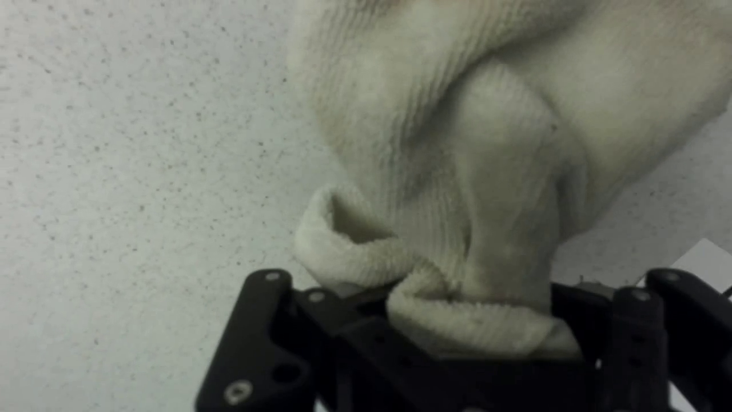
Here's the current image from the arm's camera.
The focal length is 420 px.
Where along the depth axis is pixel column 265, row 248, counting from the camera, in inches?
8.8 inches

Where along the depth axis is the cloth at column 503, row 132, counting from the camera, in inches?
4.0 inches

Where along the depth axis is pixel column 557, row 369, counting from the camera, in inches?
3.4 inches

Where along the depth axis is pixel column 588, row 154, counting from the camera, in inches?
4.3 inches

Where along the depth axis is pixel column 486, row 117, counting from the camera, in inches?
4.0 inches

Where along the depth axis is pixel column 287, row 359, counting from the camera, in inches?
3.6 inches

